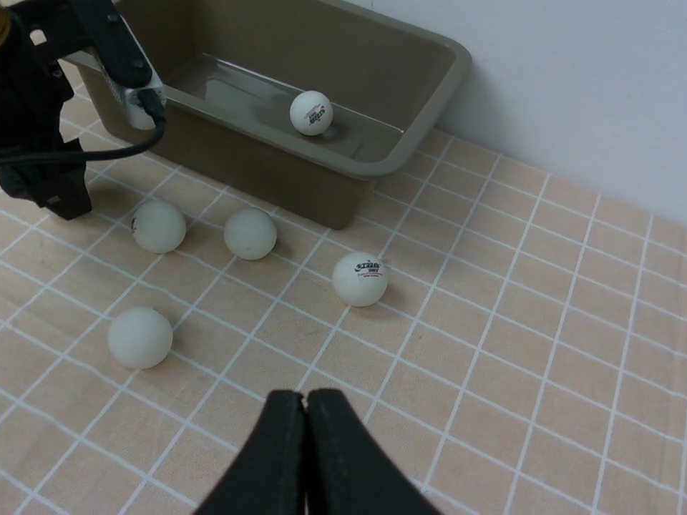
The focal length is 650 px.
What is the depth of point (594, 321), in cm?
49.4
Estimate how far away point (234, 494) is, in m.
0.08
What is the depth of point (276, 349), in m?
0.45
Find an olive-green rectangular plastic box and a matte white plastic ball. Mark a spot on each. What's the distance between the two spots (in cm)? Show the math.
Olive-green rectangular plastic box: pixel (240, 52), depth ≈ 67.3 cm
Matte white plastic ball: pixel (139, 330), depth ≈ 40.2 cm
Offset across the image ≈ 26.6 cm
Depth offset = 67.3 - 40.2 = 27.1 cm
Straight-line distance = sqrt(offset across the image^2 + depth offset^2) = sqrt(26.6^2 + 27.1^2) = 38.0 cm
